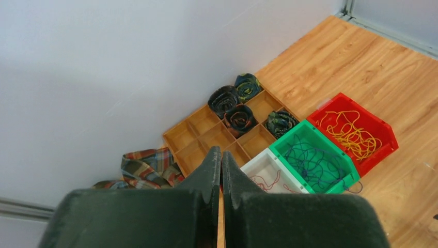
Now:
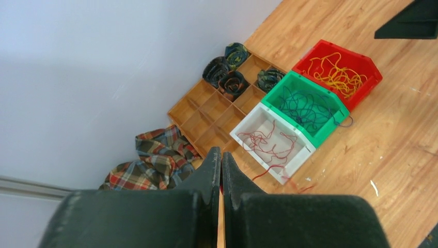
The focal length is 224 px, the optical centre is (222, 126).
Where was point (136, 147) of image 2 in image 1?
[121, 166]
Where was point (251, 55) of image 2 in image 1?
[263, 90]
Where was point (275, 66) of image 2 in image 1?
[287, 108]
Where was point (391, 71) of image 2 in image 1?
[406, 139]
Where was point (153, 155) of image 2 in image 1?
[139, 180]
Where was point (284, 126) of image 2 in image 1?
[291, 181]
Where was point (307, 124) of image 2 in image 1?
[313, 180]
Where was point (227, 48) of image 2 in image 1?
[238, 77]
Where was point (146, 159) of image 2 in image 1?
[131, 182]
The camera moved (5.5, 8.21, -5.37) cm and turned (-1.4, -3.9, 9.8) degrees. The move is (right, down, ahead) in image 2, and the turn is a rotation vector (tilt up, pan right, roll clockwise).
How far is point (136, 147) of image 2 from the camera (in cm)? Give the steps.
Match in image 1: (121, 166)
Lens distortion: small
Corrected for the turn = (121, 166) rotated by (1.4, 3.9, -9.8) degrees = (147, 174)
Parallax in y = 174 - 147 = 27 px
Pixels from centre = 174 - 126 = 48 px
Depth = (focal length × move down - pixels from centre × move ahead) / parallax = (224 × 8.21 - 48 × (-5.37)) / 27 = (1839.04 - (-257.76)) / 27 = 2096.8 / 27 = 77.7 cm
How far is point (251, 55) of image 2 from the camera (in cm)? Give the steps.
Match in image 1: (263, 90)
Lens distortion: small
Corrected for the turn = (263, 90) rotated by (1.4, 3.9, -9.8) degrees = (272, 76)
Parallax in x = 272 - 251 = 21 px
Pixels from centre = 272 - 222 = 50 px
Depth = (focal length × move right - pixels from centre × move ahead) / parallax = (224 × 5.5 - 50 × (-5.37)) / 21 = (1232 - (-268.5)) / 21 = 1500.5 / 21 = 71.5 cm
